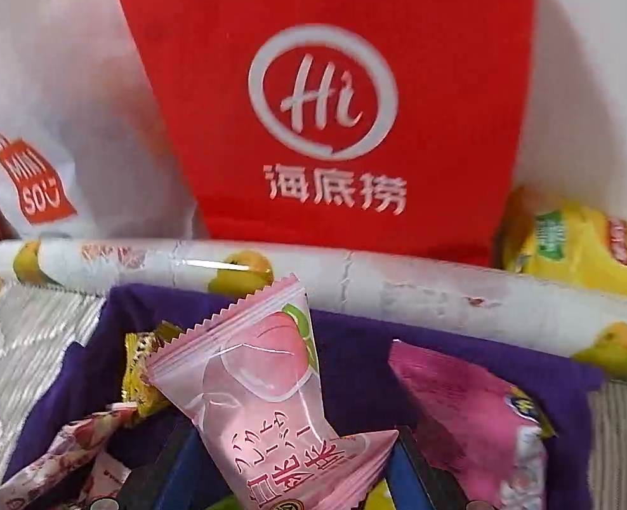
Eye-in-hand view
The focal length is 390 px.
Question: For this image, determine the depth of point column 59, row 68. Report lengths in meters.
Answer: 0.209

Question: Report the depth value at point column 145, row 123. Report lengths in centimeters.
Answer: 27.8

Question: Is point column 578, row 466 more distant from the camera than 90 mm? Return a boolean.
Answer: true

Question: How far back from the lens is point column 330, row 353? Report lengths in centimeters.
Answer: 24.2

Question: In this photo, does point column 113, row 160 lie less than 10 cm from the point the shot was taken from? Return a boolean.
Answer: false

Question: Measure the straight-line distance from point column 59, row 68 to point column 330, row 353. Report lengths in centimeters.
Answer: 27.5

